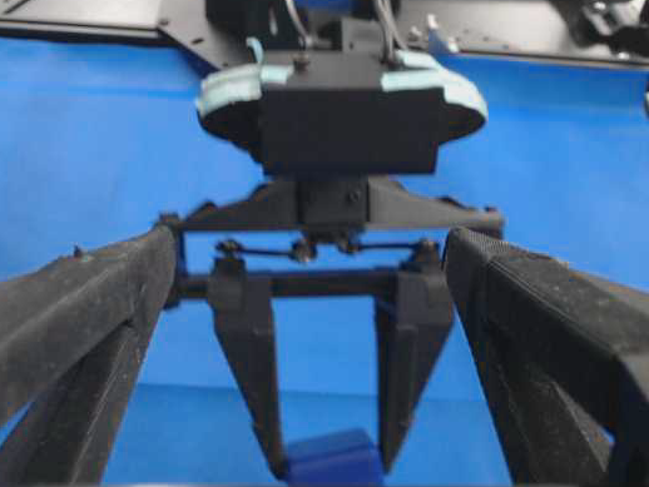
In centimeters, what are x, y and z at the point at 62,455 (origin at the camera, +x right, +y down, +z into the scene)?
(-4.2, 3.4, 12.6)

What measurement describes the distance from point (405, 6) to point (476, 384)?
412mm

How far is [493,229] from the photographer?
0.320 m

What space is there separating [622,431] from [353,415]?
36.4 cm

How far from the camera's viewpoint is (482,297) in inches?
5.49

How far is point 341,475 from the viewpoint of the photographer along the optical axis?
1.057 ft

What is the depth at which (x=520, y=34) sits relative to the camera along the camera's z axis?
73.2 cm

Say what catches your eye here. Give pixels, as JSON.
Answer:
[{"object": "block", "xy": [333, 457]}]

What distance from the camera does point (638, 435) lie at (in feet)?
0.295

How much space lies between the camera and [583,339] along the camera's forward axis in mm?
98

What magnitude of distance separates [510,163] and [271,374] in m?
0.353

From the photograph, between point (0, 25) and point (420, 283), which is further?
point (0, 25)

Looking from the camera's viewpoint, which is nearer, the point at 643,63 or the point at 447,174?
the point at 447,174

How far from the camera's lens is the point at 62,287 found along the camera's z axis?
12.0cm

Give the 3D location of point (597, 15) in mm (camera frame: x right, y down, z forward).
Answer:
(259, -217, 759)

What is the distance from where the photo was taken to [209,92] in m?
0.280

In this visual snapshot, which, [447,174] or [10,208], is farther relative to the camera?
[447,174]

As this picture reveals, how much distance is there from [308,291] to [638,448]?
234mm
